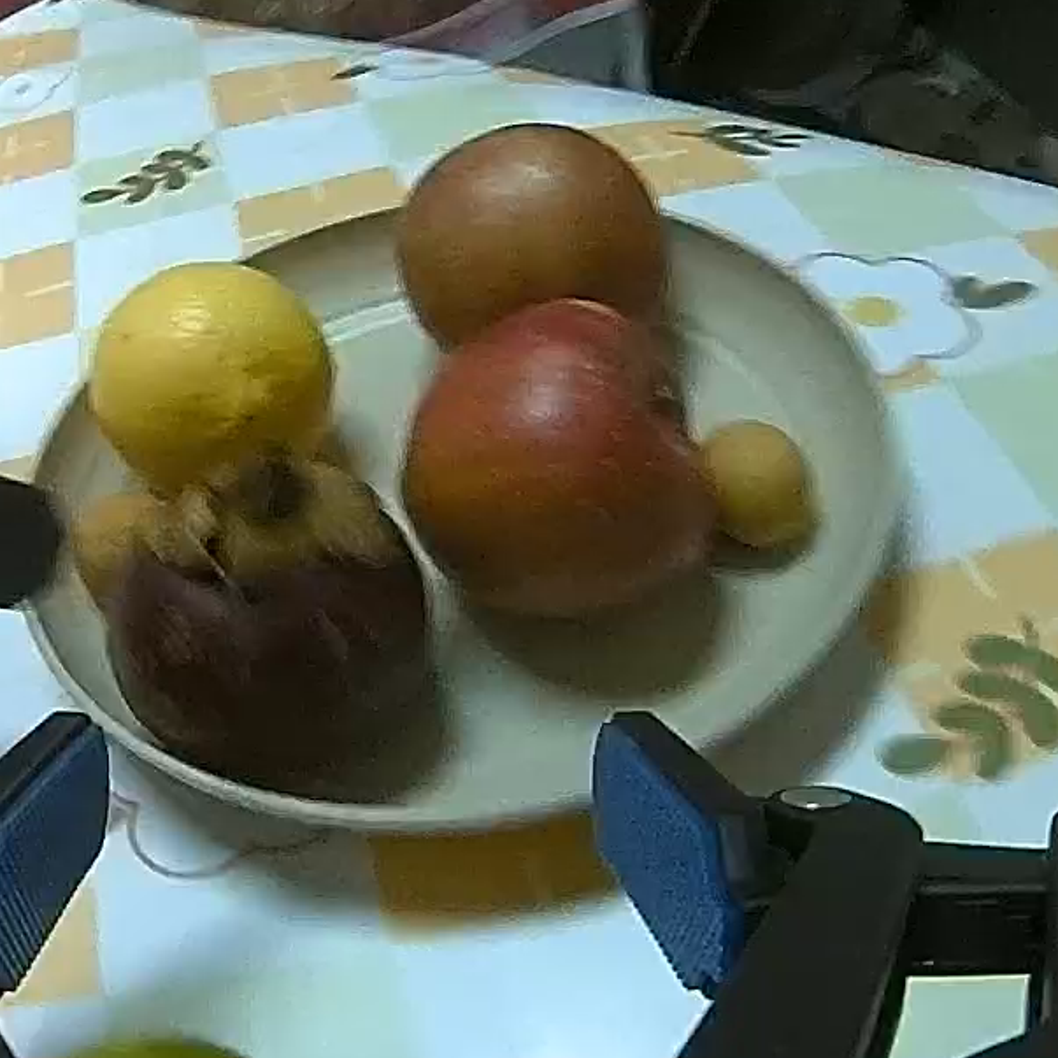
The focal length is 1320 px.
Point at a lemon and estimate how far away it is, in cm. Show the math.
Position in the image: (207, 367)
Edge pixels: (89, 411), (321, 330)
Size in pixels = √((321 − 89)² + (411 − 330)²) = 246 px
Physical size ≈ 5.5 cm
Distance = focal length × physical size ÷ size in pixels = 1320 × 5.5 ÷ 246 = 29.5 cm
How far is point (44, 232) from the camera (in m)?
0.441
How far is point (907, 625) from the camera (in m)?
0.250
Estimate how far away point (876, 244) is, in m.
0.350
